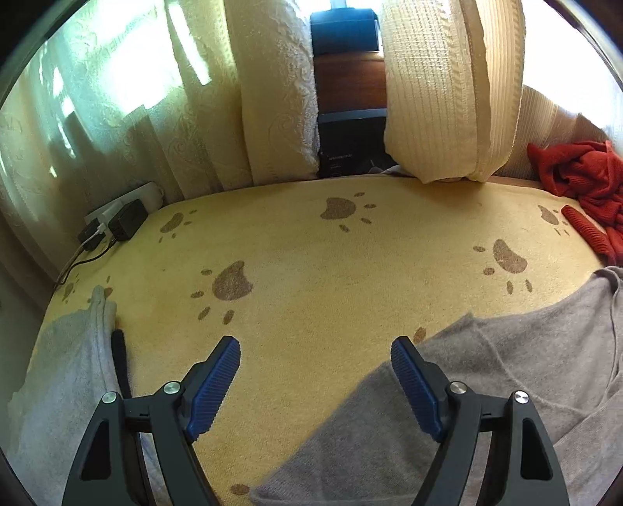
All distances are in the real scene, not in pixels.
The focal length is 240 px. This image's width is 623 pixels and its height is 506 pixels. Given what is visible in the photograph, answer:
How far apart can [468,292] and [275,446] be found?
177 mm

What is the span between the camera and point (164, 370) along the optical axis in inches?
6.17

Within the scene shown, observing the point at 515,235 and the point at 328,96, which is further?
the point at 328,96

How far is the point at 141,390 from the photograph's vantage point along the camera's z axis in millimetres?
145

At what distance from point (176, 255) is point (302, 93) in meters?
0.227

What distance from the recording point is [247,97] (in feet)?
0.605

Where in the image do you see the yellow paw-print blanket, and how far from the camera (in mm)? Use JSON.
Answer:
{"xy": [304, 249], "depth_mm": 219}

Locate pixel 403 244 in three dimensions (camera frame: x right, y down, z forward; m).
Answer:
(0.079, -0.027, 0.205)

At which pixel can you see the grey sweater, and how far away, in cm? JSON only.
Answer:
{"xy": [487, 382], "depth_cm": 11.1}

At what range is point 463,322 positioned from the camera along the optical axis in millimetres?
135

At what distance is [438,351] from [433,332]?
24 mm

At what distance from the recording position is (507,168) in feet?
0.904

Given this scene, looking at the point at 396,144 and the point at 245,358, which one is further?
the point at 396,144

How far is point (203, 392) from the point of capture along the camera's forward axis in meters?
0.073

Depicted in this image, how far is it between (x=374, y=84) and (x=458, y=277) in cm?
23.6

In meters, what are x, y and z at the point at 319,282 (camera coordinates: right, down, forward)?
(0.003, 0.006, 0.192)

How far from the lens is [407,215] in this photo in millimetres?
228

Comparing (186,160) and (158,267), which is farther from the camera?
(186,160)

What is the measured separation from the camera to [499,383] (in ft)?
0.352
